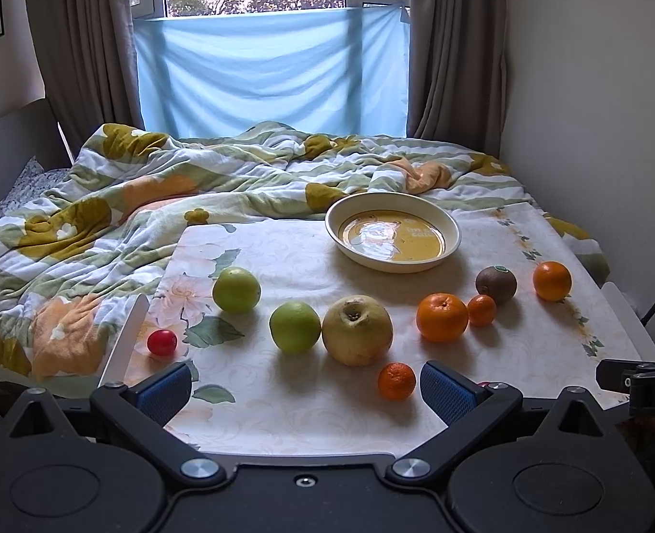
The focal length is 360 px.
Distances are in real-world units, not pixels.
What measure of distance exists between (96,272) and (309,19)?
1.358 meters

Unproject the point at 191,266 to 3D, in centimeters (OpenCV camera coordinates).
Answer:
(-18.8, -0.1, 47.5)

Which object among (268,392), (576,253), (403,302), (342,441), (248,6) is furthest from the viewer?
(248,6)

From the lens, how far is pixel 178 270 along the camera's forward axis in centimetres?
46.7

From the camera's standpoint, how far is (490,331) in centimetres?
38.7

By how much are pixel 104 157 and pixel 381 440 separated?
1224 mm

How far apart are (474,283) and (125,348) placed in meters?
0.435

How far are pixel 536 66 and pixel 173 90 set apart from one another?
5.213 feet

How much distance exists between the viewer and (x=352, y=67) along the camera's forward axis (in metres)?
1.491

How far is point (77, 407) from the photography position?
0.251 feet

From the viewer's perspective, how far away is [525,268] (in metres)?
0.482

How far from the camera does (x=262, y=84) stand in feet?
4.925

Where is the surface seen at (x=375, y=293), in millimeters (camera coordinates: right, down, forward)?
(58, 32, 437)

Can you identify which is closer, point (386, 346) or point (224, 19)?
point (386, 346)

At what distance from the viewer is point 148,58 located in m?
1.330

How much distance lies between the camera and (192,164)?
992 millimetres

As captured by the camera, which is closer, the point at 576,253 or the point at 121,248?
the point at 576,253
